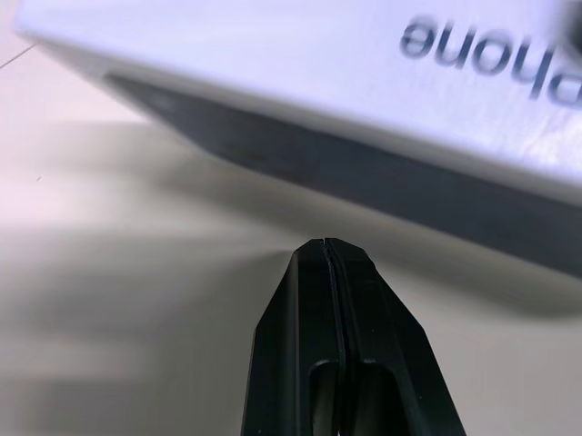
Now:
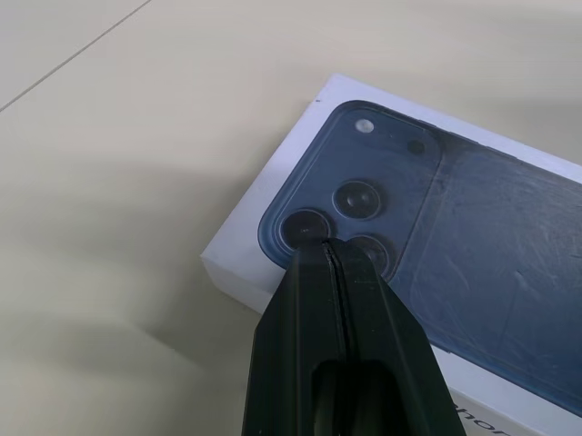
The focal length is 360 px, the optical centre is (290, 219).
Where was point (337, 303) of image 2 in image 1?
on the gripper
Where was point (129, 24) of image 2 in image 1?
out of view
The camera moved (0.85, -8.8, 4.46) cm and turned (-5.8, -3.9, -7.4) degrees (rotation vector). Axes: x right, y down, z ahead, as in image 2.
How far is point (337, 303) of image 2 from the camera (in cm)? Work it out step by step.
Same point in image 1: it moves with the camera, so can't triangulate
Depth by eye ≈ 6.6 cm
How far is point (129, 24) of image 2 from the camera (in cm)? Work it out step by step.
Same point in image 1: out of view, so can't triangulate
Depth by eye ≈ 17.2 cm
